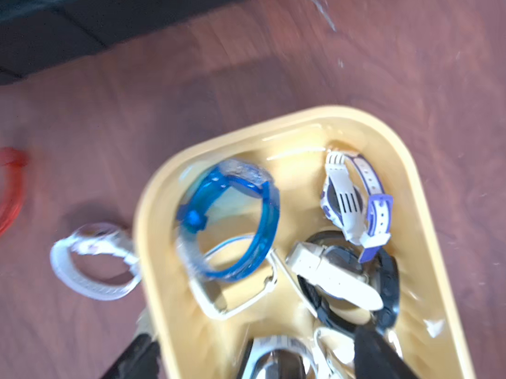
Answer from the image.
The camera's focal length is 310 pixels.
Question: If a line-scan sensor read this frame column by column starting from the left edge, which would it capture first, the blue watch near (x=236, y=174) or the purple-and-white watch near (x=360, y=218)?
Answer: The blue watch

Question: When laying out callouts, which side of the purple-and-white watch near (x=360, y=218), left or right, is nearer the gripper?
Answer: Left

